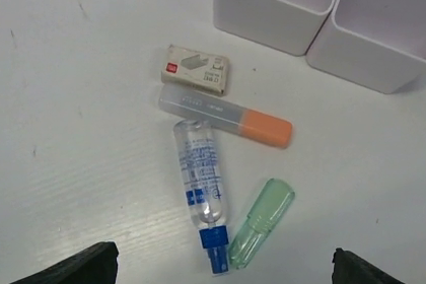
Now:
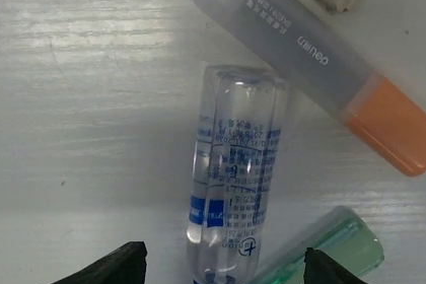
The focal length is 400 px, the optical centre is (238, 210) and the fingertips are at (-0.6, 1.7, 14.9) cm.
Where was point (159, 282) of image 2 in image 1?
[182, 250]
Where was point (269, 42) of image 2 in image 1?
[196, 111]
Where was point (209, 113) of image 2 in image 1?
[180, 146]
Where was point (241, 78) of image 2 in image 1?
[188, 124]
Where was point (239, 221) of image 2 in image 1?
[208, 181]
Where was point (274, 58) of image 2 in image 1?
[200, 116]
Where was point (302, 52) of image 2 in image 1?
[211, 109]
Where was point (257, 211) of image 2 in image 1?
[215, 175]
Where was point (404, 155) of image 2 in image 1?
[274, 136]
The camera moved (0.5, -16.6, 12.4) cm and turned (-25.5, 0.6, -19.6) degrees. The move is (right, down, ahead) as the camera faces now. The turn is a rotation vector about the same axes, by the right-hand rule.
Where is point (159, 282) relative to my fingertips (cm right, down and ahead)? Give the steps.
In image 1: (182, 250)
Lens distortion: small
With the camera's turn undone = (182, 250) rotated by (25.5, -0.6, 19.6) degrees = (195, 45)
Disparity in y = 45 - 282 = -237 px
Pixels from centre = 45 - 210 = -165 px
Depth = (focal length * move down - pixels from centre * move ahead) / disparity = (400 * (-16.6) - (-165) * 12.4) / (-237) = (-6640 - (-2046)) / (-237) = -4594 / (-237) = 19.4 cm
Right of the camera = (x - centre x) * depth / focal length = (159 - 238) * 19.4 / 400 = -3.8 cm
Down from the camera = (y - centre y) * depth / focal length = (282 - 210) * 19.4 / 400 = 3.5 cm
From the fingertips = (right, down, depth) - fingertips = (-3.8, 3.5, 19.4) - (-0.6, 1.7, 14.9) = (-3.2, 1.8, 4.5) cm
Between the fingers? no
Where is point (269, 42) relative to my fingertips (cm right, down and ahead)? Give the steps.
In image 1: (196, 111)
Lens distortion: small
With the camera's turn undone = (196, 111) rotated by (25.5, -0.6, 19.6) degrees = (261, -128)
Disparity in y = -128 - 42 = -170 px
Pixels from centre = -128 - 210 = -338 px
Depth = (focal length * move down - pixels from centre * move ahead) / disparity = (400 * (-16.6) - (-338) * 12.4) / (-170) = (-6640 - (-4191.2)) / (-170) = -2448.8 / (-170) = 14.4 cm
Right of the camera = (x - centre x) * depth / focal length = (269 - 238) * 14.4 / 400 = 1.1 cm
Down from the camera = (y - centre y) * depth / focal length = (42 - 210) * 14.4 / 400 = -6.0 cm
From the fingertips = (right, down, depth) - fingertips = (1.1, -6.0, 14.4) - (-0.6, 1.7, 14.9) = (1.7, -7.7, -0.5) cm
Between the fingers? no
